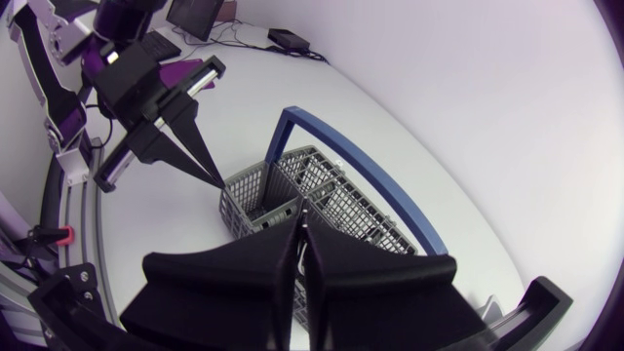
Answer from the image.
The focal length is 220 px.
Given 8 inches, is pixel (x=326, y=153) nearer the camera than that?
No.
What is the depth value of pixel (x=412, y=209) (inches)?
6.2
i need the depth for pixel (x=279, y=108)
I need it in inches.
23.3
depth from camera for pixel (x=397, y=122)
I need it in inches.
29.0
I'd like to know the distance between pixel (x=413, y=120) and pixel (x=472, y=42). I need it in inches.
13.9
